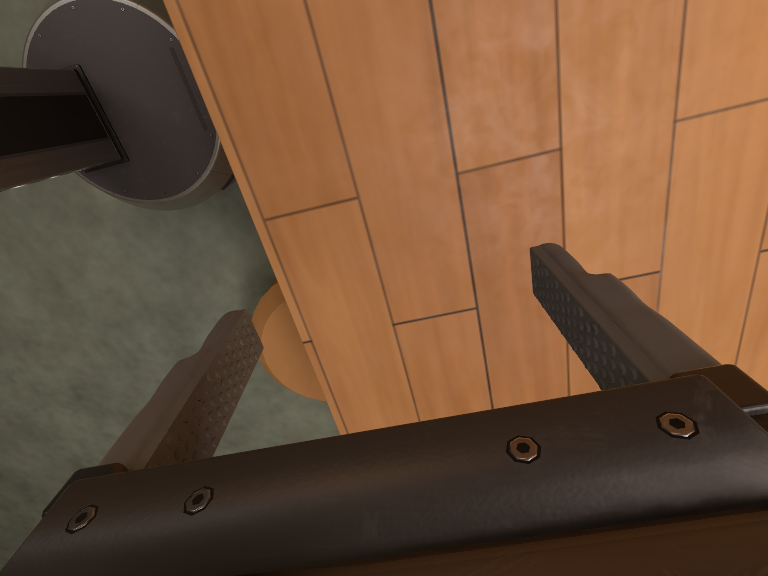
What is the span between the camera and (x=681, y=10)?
381 millimetres

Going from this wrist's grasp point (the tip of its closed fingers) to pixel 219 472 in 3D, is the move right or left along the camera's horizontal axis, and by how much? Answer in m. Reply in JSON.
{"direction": "left", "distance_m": 0.029}

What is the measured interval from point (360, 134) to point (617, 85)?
0.277 m

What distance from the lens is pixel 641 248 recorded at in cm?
49.5

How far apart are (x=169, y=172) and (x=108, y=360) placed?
1.058 metres

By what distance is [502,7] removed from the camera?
1.250 ft

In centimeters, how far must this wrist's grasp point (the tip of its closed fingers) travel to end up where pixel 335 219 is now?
34.6

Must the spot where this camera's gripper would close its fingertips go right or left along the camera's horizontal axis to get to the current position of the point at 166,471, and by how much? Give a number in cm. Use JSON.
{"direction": "left", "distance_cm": 4.0}

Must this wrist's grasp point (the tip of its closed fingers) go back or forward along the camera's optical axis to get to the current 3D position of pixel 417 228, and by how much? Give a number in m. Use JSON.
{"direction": "forward", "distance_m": 0.333}

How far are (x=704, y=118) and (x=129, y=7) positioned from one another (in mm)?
1128

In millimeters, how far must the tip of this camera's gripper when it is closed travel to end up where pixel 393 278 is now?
365

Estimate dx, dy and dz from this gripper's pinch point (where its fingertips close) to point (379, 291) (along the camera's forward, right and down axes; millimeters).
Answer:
(374, -7, 0)

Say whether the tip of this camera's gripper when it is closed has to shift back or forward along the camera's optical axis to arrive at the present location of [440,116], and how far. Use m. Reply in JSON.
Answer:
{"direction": "forward", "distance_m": 0.274}

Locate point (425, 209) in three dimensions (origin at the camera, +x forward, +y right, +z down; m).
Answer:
(0.474, 0.051, -0.096)

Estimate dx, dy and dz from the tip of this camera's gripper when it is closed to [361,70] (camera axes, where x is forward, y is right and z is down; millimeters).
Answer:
(254, -25, -232)

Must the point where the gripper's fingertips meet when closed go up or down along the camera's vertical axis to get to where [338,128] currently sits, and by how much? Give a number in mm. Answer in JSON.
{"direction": "up", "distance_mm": 182}

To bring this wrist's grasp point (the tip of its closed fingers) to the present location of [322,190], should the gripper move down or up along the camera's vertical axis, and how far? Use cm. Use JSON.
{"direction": "up", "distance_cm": 12.1}

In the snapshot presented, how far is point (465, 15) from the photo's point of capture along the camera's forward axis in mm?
384

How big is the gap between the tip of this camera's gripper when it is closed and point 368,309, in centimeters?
38.8

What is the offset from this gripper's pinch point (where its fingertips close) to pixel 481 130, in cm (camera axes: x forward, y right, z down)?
(28.0, 10.7, -18.0)
